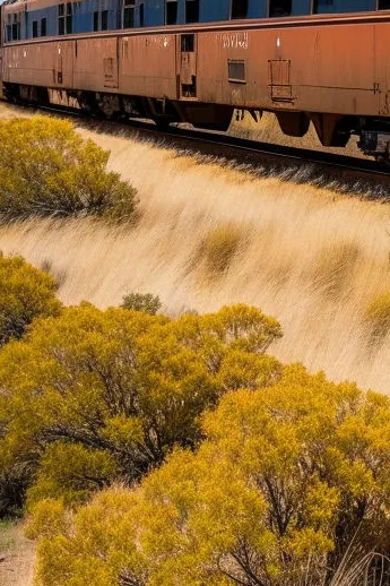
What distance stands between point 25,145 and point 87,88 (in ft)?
26.7

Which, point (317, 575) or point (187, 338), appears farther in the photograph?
point (187, 338)

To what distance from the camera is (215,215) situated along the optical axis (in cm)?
1189

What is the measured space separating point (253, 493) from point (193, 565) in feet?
1.40

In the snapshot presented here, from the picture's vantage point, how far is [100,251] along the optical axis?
473 inches

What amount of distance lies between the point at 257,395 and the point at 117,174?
958 centimetres

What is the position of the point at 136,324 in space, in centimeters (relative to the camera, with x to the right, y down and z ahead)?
(-41, 22, 682)

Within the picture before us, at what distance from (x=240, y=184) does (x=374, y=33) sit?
9.99 ft

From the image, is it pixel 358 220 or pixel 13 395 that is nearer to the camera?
pixel 13 395

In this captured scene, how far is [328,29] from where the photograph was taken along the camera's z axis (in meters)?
12.3

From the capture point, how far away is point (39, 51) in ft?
90.4

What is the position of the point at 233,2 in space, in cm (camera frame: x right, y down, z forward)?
(60, -455, 1501)

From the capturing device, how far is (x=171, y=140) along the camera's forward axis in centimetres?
1845

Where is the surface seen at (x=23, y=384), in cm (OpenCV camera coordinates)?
(-117, 62, 666)

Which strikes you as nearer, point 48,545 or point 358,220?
point 48,545

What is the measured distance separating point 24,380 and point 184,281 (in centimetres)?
369

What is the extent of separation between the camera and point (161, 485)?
190 inches

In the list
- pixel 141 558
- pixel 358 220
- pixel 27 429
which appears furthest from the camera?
pixel 358 220

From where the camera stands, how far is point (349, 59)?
39.3 ft

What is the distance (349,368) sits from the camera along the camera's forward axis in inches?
276

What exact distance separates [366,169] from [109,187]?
12.2 ft

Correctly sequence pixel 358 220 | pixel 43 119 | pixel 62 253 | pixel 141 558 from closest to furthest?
pixel 141 558 → pixel 358 220 → pixel 62 253 → pixel 43 119

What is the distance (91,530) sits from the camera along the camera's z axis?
15.3 ft
